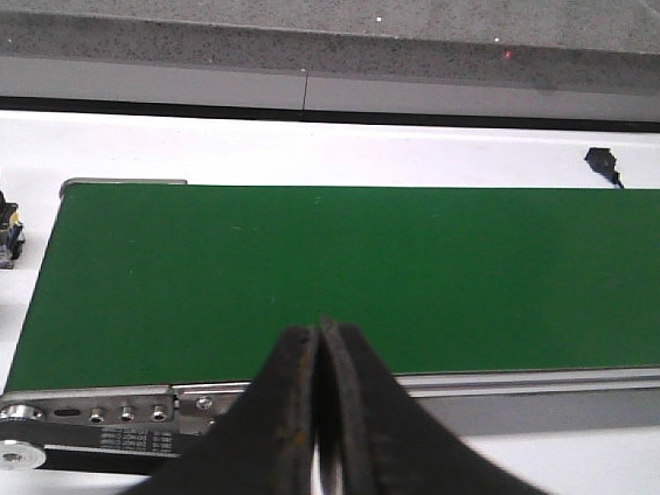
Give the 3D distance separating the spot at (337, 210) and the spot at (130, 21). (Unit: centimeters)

25.4 cm

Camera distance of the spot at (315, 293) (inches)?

13.2 in

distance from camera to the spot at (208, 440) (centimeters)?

7.1 cm

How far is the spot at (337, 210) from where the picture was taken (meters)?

0.385 m

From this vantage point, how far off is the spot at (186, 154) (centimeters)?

51.2 cm

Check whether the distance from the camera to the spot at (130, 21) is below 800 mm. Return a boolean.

true

